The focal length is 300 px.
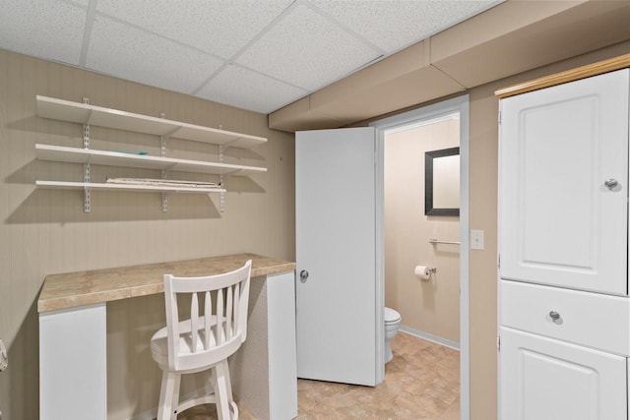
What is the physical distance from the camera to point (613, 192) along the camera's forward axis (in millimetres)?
1092

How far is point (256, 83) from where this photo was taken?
2045 mm

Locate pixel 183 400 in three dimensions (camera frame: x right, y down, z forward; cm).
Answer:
(-96, 139, 217)

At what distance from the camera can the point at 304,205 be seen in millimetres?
2557

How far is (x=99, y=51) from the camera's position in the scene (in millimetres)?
1622

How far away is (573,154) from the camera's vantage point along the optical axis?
1185 millimetres

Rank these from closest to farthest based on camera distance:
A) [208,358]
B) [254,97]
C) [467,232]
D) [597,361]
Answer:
[597,361] < [208,358] < [467,232] < [254,97]

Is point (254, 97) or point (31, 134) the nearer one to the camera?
point (31, 134)

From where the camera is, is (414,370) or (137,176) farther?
(414,370)

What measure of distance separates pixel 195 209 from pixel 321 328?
1411 mm

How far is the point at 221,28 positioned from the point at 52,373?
167cm

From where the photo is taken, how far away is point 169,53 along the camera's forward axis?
1651mm

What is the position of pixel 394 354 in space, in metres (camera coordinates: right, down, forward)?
(0.78, 1.42, 2.92)

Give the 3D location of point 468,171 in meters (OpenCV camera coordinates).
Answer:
(0.98, -0.25, 1.91)

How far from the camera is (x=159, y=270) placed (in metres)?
1.85

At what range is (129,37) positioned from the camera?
1496 millimetres

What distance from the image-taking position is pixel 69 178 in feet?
5.88

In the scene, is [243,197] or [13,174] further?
[243,197]

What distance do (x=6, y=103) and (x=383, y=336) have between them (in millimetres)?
2883

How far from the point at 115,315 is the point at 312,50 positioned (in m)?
2.02

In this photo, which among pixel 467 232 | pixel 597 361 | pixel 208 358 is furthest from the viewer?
pixel 467 232

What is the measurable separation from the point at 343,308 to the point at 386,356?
2.26 feet

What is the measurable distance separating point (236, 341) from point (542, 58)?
215 cm
